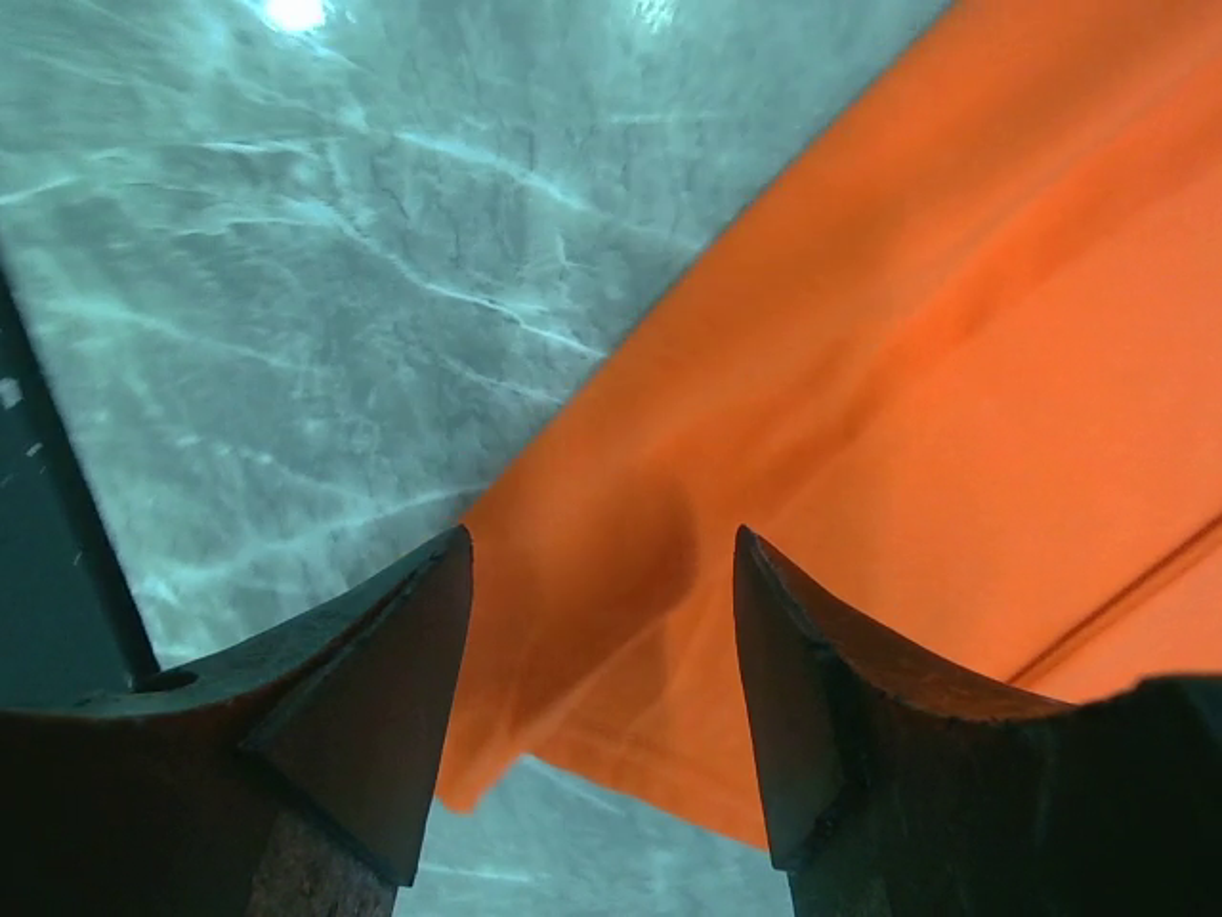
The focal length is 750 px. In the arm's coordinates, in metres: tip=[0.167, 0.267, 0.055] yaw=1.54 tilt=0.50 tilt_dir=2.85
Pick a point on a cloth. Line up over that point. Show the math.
Cloth: at (936, 371)
Spot straight below the gripper: (584, 471)
Gap right in the picture ≈ 0.089 m
Gap up in the picture ≈ 0.021 m
Picture right, in the arm's axes = (cos(yaw), sin(yaw)) = (cos(1.54), sin(1.54)) = (0.031, 1.000)
Picture up, in the arm's axes = (-sin(yaw), cos(yaw)) = (-1.000, 0.031)
Move = gap right × picture right + gap up × picture up = 0.089 × (0.031, 1.000) + 0.021 × (-1.000, 0.031) = (-0.018, 0.090) m
Target = tip + move = (0.167, 0.267) + (-0.018, 0.090) = (0.149, 0.357) m
Distance to move = √((-0.018)² + 0.090²) = 0.092 m
Lined up before moving (within 0.02 m)? 0.092 ≥ 0.02, so no
